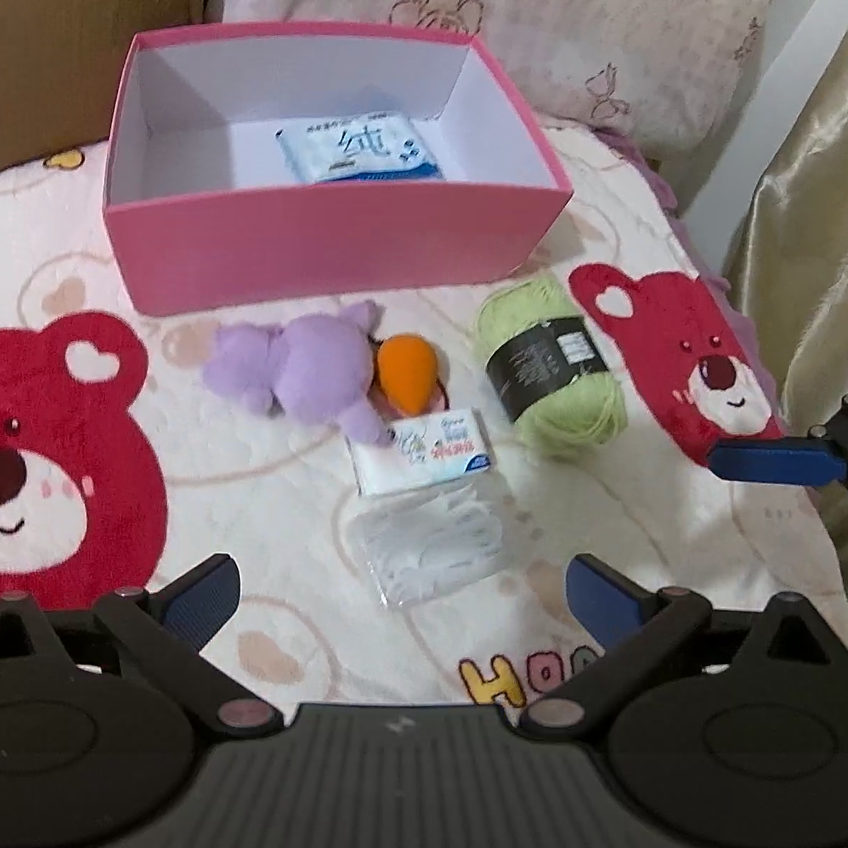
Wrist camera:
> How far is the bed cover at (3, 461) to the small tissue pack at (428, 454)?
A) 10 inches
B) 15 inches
A
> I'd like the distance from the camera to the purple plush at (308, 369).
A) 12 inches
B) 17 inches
A
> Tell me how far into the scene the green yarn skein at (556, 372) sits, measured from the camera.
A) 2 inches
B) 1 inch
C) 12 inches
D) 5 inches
C
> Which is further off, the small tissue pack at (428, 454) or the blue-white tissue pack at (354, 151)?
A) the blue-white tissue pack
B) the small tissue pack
A
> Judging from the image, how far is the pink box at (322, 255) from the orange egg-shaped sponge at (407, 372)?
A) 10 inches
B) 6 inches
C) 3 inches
C
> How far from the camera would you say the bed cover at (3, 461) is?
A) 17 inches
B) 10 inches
B
